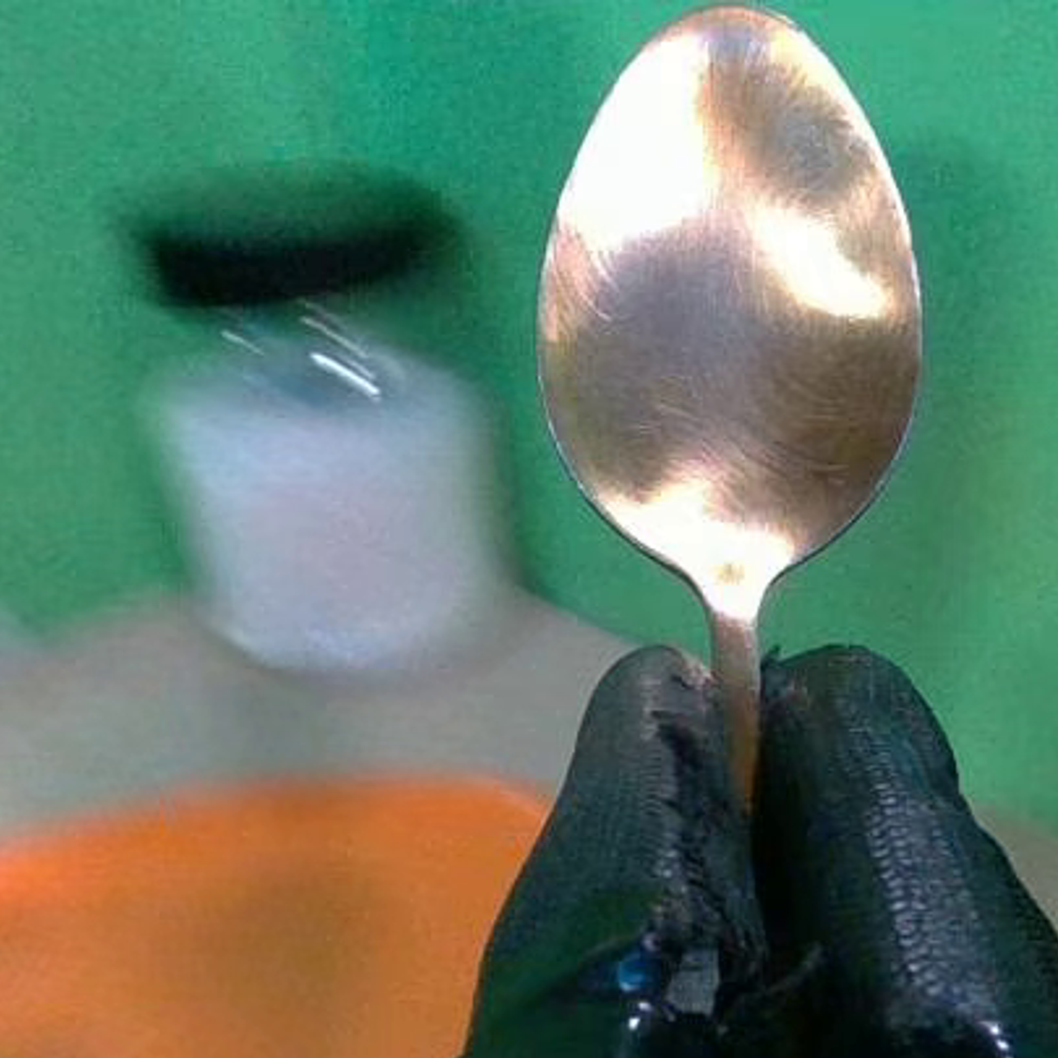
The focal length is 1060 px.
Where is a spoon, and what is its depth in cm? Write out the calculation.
Location: (727, 288)
Edges: (547, 406), (910, 406)
Span in pixels = 910 − 547 = 363 px
Physical span ≈ 3.9 cm
Depth = focal length × physical span ÷ span in pixels = 1060 × 3.9 ÷ 363 = 11.4 cm
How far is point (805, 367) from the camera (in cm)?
11.1
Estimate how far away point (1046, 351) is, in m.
0.226
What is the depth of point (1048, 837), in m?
0.274
